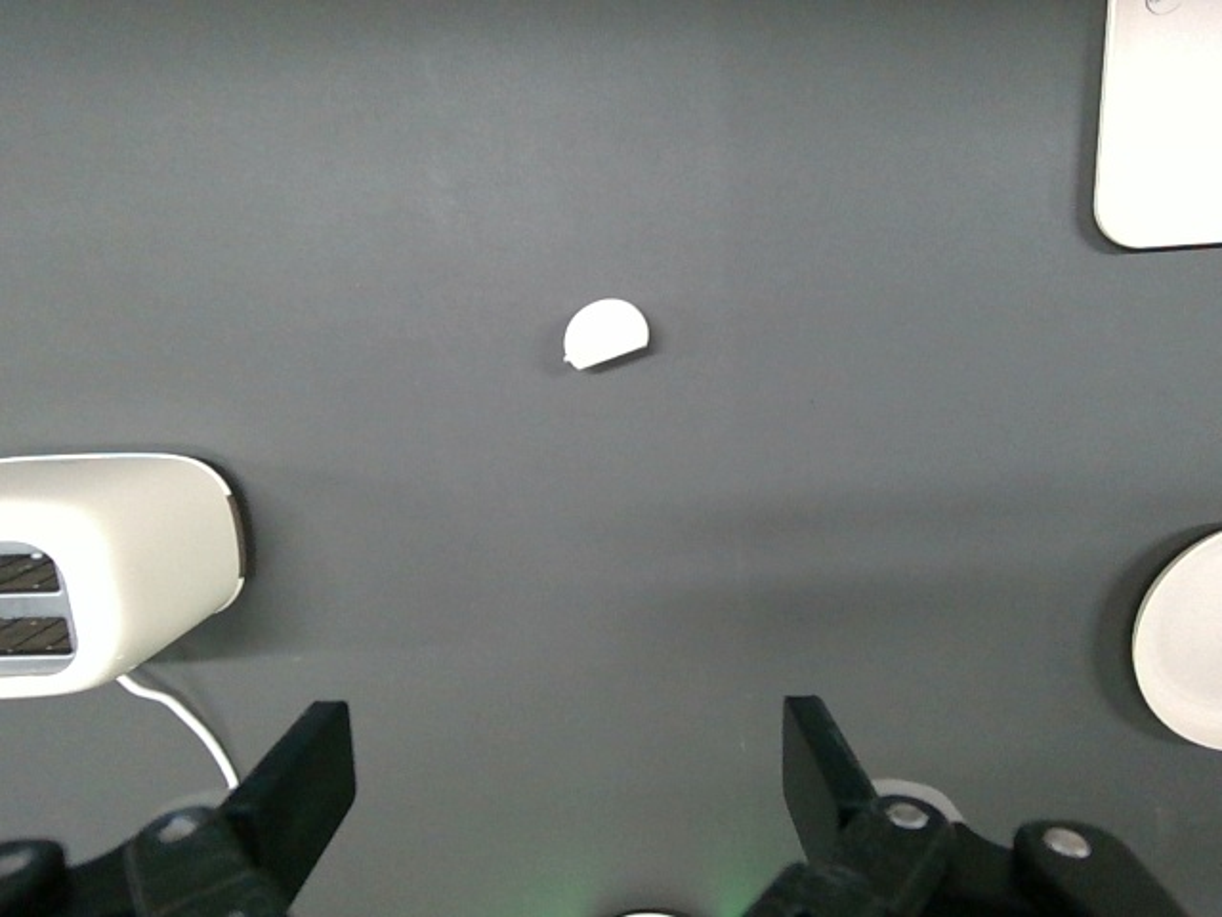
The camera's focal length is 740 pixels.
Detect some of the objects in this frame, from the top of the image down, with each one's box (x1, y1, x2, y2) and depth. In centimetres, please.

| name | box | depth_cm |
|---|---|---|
| white semicircular object | [565, 298, 649, 369] | 55.7 |
| white semicircular object | [1132, 533, 1222, 749] | 59.4 |

